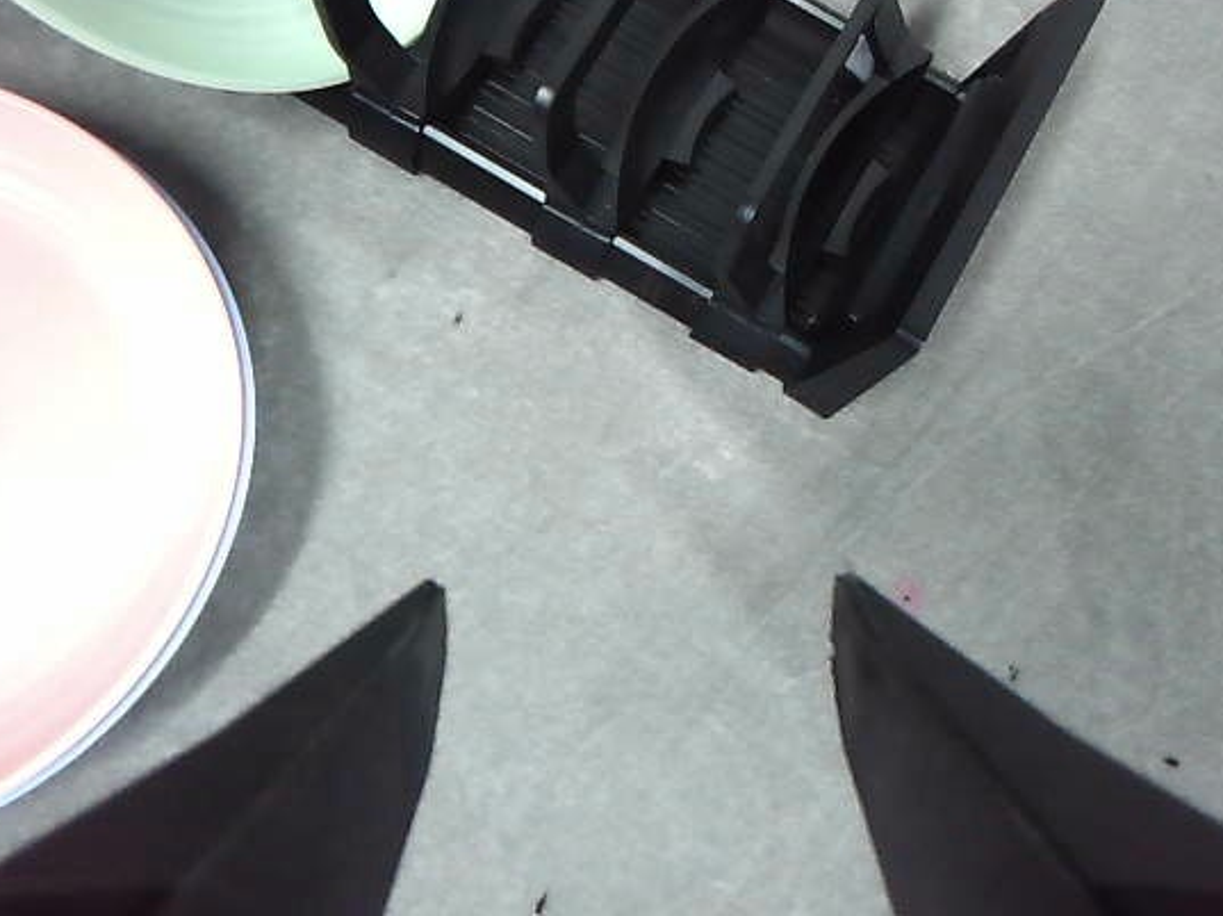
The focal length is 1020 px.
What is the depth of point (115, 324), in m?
0.293
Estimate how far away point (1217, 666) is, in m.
0.311
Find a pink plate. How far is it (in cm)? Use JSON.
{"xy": [76, 424], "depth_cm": 28.6}
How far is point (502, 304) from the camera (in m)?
0.314
